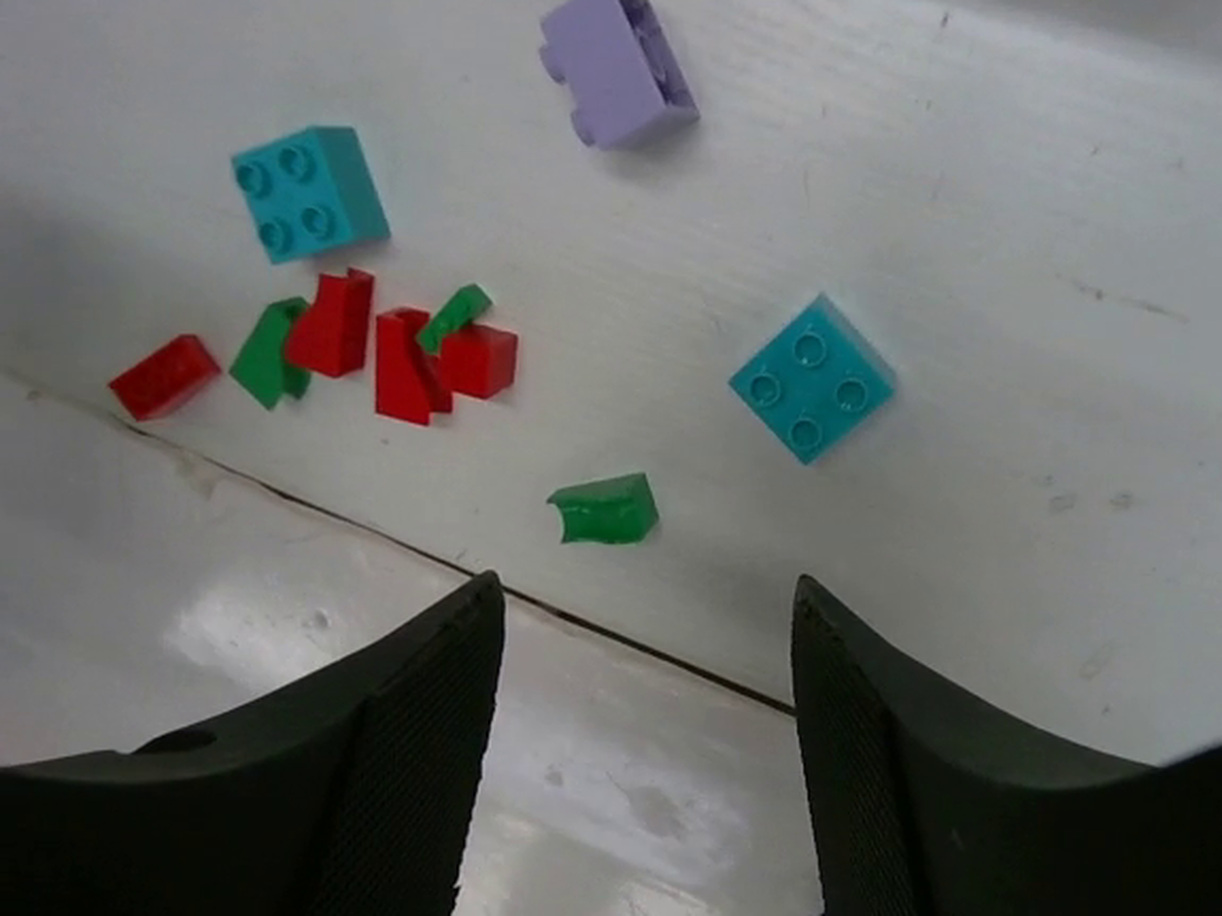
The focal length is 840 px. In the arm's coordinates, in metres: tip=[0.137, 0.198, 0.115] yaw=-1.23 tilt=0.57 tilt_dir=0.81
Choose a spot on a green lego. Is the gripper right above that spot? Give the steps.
Green lego: pixel (611, 511)
Where the gripper would land: (763, 426)
Gap right in the image ~ -0.044 m
Gap up in the image ~ -0.029 m
Image right, in the arm's axes = (cos(yaw), sin(yaw)) = (cos(-1.23), sin(-1.23)) = (0.334, -0.942)
Image up, in the arm's axes = (-sin(yaw), cos(yaw)) = (0.942, 0.334)
Move = gap right * image right + gap up * image up = -0.044 * (0.334, -0.942) + (-0.029) * (0.942, 0.334) = (-0.042, 0.032) m
Goal = tip + move = (0.137, 0.198) + (-0.042, 0.032) = (0.095, 0.230) m
Distance to move = sqrt((-0.042)**2 + 0.032**2) = 0.053 m
Lined up (within 0.02 m)? 0.053 >= 0.02, so no
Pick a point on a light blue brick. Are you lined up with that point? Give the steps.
Light blue brick: pixel (819, 379)
Where the gripper would land: (763, 426)
Gap right in the image ~ 0.018 m
Gap up in the image ~ 0.020 m
Image right, in the arm's axes = (cos(yaw), sin(yaw)) = (cos(-1.23), sin(-1.23)) = (0.334, -0.942)
Image up, in the arm's axes = (-sin(yaw), cos(yaw)) = (0.942, 0.334)
Move = gap right * image right + gap up * image up = 0.018 * (0.334, -0.942) + 0.020 * (0.942, 0.334) = (0.025, -0.010) m
Goal = tip + move = (0.137, 0.198) + (0.025, -0.010) = (0.162, 0.188) m
Distance to move = sqrt(0.025**2 + (-0.010)**2) = 0.027 m
Lined up (within 0.02 m)? 0.027 >= 0.02, so no
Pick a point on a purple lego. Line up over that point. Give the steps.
Purple lego: pixel (606, 49)
Where the gripper would land: (763, 426)
Gap right in the image ~ -0.035 m
Gap up in the image ~ 0.096 m
Image right, in the arm's axes = (cos(yaw), sin(yaw)) = (cos(-1.23), sin(-1.23)) = (0.334, -0.942)
Image up, in the arm's axes = (-sin(yaw), cos(yaw)) = (0.942, 0.334)
Move = gap right * image right + gap up * image up = -0.035 * (0.334, -0.942) + 0.096 * (0.942, 0.334) = (0.079, 0.065) m
Goal = tip + move = (0.137, 0.198) + (0.079, 0.065) = (0.216, 0.263) m
Distance to move = sqrt(0.079**2 + 0.065**2) = 0.102 m
Lined up to begin with (within 0.02 m)? 0.102 >= 0.02, so no
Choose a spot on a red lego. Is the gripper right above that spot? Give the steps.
Red lego: pixel (173, 375)
Where the gripper would land: (763, 426)
Gap right in the image ~ -0.202 m
Gap up in the image ~ 0.004 m
Image right, in the arm's axes = (cos(yaw), sin(yaw)) = (cos(-1.23), sin(-1.23)) = (0.334, -0.942)
Image up, in the arm's axes = (-sin(yaw), cos(yaw)) = (0.942, 0.334)
Move = gap right * image right + gap up * image up = -0.202 * (0.334, -0.942) + 0.004 * (0.942, 0.334) = (-0.064, 0.192) m
Goal = tip + move = (0.137, 0.198) + (-0.064, 0.192) = (0.073, 0.390) m
Distance to move = sqrt((-0.064)**2 + 0.192**2) = 0.202 m
Lined up (within 0.02 m)? 0.202 >= 0.02, so no
